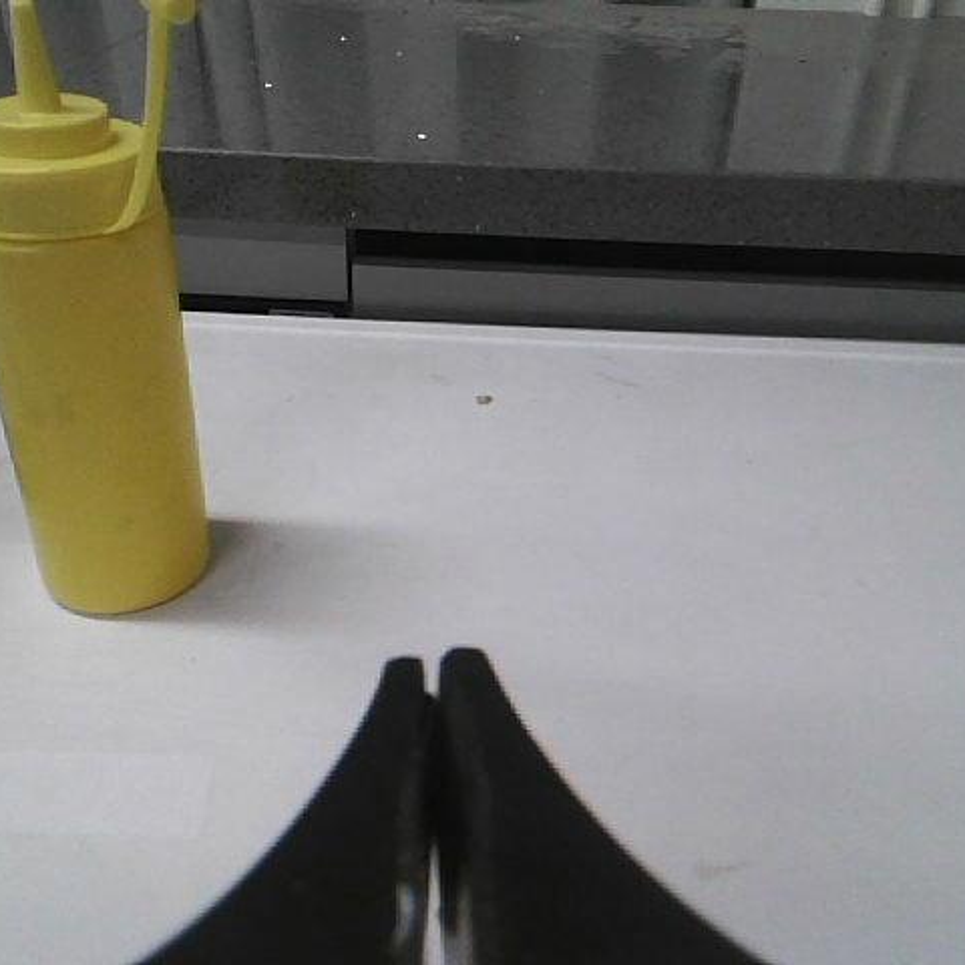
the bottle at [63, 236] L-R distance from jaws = Left: 11 cm.
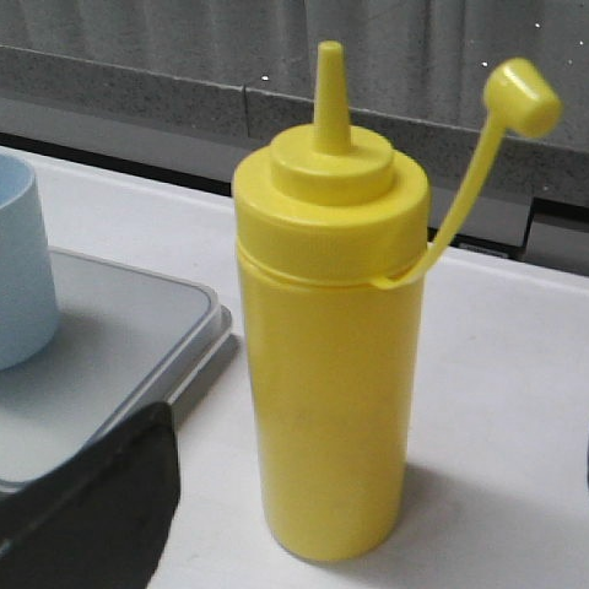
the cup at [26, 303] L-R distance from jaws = Left: 17 cm.
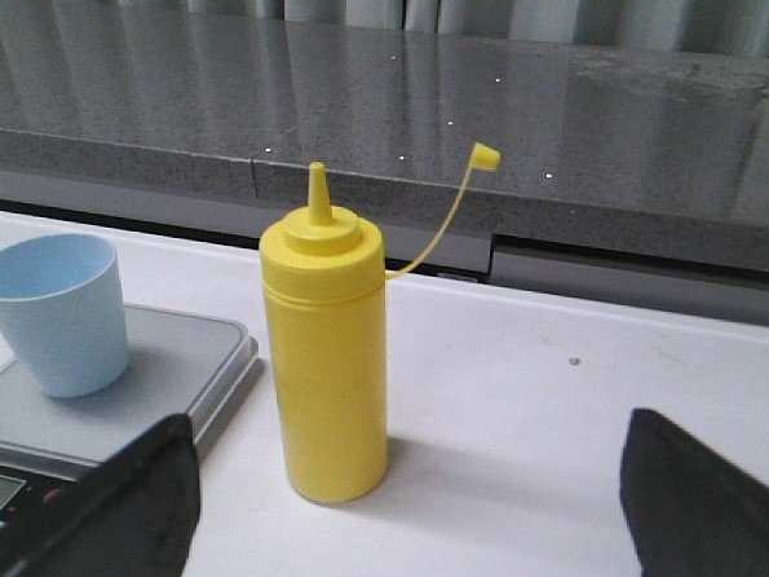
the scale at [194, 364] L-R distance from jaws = Left: 15 cm.
